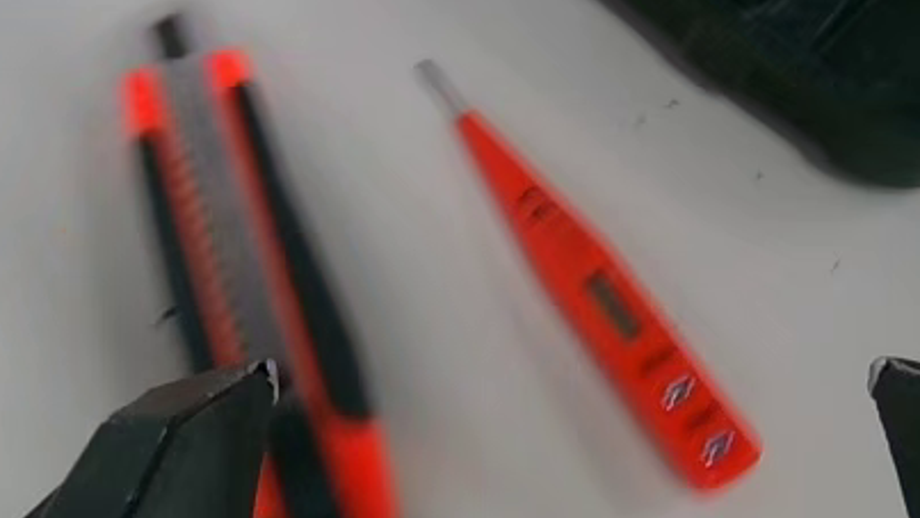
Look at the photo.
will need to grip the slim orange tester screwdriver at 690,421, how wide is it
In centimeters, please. 1.6
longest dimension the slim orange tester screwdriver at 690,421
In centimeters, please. 12.0
